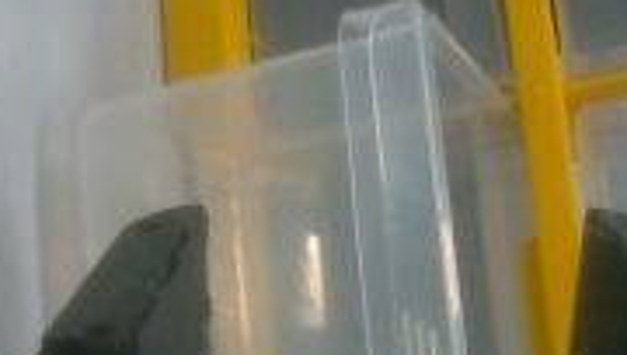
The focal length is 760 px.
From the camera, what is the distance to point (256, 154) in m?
0.150

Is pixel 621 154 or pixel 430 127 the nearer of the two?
pixel 430 127

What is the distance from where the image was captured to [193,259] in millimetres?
93

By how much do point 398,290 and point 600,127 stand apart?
0.373 feet

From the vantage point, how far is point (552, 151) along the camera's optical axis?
8.06 inches

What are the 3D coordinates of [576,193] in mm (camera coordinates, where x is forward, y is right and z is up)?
(203, 71, -4)

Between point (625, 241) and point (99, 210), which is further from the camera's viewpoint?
point (99, 210)

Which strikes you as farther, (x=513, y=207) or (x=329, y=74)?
(x=513, y=207)

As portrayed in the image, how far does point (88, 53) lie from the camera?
212 millimetres

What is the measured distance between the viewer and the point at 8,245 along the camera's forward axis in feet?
0.570

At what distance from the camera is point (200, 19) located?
24.2 centimetres

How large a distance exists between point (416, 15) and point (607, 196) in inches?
4.15

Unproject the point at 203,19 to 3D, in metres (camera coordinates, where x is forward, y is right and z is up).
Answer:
(0.241, -0.034, 0.050)

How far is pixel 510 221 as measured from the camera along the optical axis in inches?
8.15

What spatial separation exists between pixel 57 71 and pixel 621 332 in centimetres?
15.9

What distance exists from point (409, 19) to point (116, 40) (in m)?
0.124

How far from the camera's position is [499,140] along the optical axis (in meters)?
0.210

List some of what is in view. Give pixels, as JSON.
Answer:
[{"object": "clear drawer", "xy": [405, 314]}]
